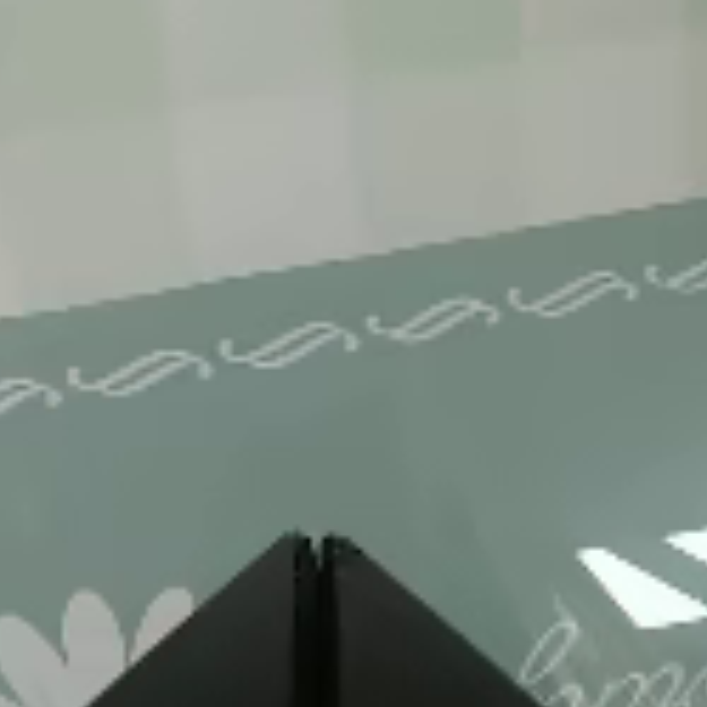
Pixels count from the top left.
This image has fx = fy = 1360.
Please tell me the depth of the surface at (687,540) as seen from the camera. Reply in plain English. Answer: The scene depth at the surface at (687,540) is 36.0 cm.
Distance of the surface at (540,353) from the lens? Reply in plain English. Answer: The camera is separated from the surface at (540,353) by 33.2 cm.
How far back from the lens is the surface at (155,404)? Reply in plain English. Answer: The picture puts the surface at (155,404) at a depth of 31.5 cm.
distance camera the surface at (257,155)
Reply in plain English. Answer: The distance from the camera to the surface at (257,155) is 30.0 cm.
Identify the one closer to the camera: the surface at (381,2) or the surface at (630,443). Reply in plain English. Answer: For the surface at (381,2) versus the surface at (630,443), closer to the camera is the surface at (381,2).
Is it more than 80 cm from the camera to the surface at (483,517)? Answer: no
